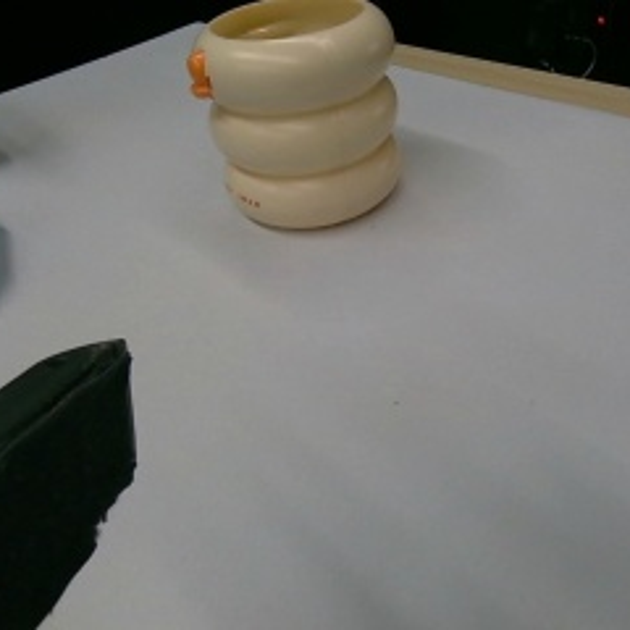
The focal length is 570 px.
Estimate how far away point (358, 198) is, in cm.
30.4
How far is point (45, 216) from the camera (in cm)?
36.4
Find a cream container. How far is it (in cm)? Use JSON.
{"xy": [290, 56], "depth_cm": 25.5}
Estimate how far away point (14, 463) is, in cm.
6.1
